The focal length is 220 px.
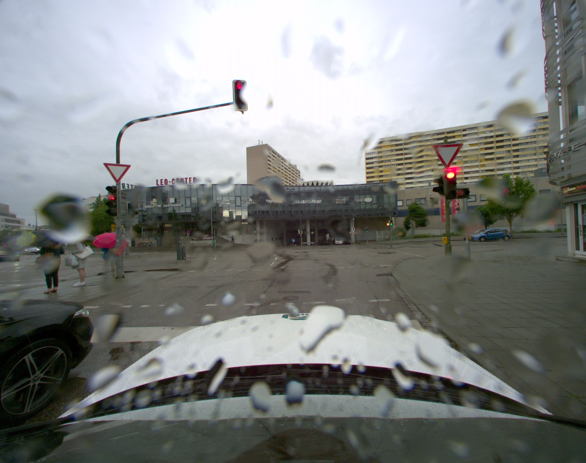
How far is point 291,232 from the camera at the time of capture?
67327mm

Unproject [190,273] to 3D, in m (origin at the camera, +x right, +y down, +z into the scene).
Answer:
(-4.36, 1.75, 8.95)

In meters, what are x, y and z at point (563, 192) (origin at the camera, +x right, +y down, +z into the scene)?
(10.92, -1.52, 9.00)

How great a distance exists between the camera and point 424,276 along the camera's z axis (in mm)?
6873

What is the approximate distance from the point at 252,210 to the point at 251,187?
14.7ft

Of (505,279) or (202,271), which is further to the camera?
(202,271)

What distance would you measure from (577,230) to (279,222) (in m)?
51.2

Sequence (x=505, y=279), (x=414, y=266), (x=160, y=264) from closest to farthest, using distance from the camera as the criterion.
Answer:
(x=505, y=279) → (x=414, y=266) → (x=160, y=264)

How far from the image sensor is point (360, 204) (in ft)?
155

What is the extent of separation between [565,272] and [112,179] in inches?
589

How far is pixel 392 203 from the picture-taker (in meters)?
45.8

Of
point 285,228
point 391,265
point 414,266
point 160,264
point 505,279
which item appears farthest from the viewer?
point 285,228

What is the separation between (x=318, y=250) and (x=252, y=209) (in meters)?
27.1

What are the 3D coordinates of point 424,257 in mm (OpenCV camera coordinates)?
(6763, 1452, 11656)

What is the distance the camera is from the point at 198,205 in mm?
42798

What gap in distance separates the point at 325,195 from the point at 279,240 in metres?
17.7

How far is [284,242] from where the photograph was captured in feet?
198

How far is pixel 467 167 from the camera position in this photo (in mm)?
6188

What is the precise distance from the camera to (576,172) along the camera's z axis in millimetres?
8770

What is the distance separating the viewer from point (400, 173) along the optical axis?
6845 mm

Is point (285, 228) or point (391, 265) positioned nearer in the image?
point (391, 265)

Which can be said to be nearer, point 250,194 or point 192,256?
point 192,256

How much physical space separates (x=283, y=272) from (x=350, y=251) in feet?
36.3
